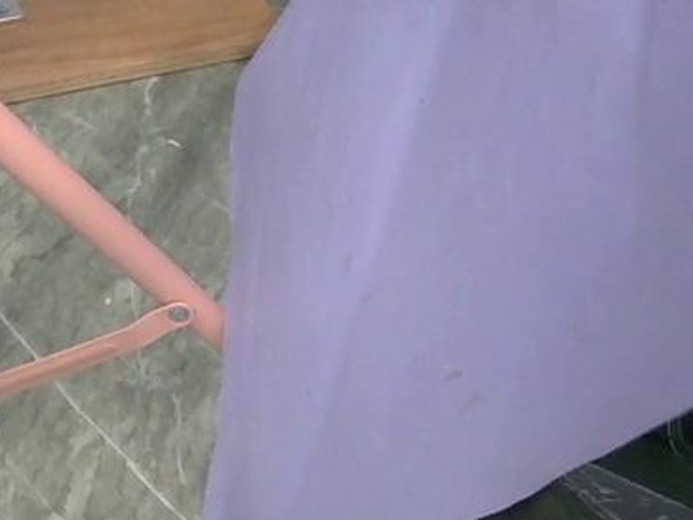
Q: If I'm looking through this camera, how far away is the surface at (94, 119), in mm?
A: Approx. 505 mm.
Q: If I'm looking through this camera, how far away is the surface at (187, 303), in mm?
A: Approx. 269 mm.
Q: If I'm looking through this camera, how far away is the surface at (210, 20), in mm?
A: Approx. 578 mm.
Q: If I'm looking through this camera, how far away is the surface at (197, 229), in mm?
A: Approx. 464 mm.
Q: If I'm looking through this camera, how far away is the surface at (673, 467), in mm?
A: Approx. 418 mm.
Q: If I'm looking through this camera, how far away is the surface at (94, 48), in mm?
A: Approx. 531 mm.
